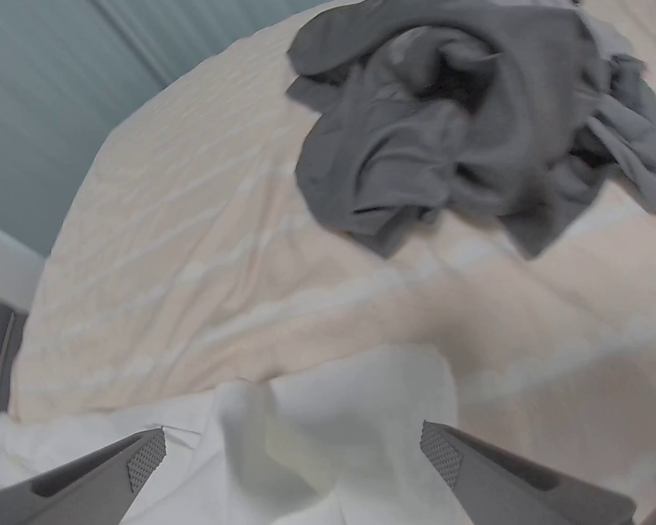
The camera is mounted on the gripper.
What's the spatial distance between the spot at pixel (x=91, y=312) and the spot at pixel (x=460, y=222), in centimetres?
approximately 42 cm
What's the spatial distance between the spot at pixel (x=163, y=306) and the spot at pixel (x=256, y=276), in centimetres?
approximately 10 cm
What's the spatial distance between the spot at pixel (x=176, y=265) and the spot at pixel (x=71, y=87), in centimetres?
approximately 149 cm
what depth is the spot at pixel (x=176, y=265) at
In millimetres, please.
approximately 247 mm
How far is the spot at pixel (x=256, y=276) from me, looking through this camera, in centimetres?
approximately 20 cm
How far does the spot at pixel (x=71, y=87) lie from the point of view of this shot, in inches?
approximately 33 in
